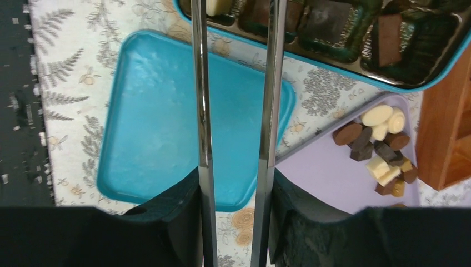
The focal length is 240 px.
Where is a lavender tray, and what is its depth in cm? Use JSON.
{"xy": [317, 166], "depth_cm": 33.5}
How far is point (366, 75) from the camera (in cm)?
15.0
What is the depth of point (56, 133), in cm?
23.1
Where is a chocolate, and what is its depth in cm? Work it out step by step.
Position in the image: (397, 140)
Endpoints: (390, 147), (403, 132)
Size in the image = √((403 - 390)² + (147 - 132)²) = 20 px
Actual size ≈ 2.6 cm
Depth = focal length × actual size / size in the image = 240 × 2.6 / 20 = 31.2 cm
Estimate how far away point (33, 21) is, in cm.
18.9
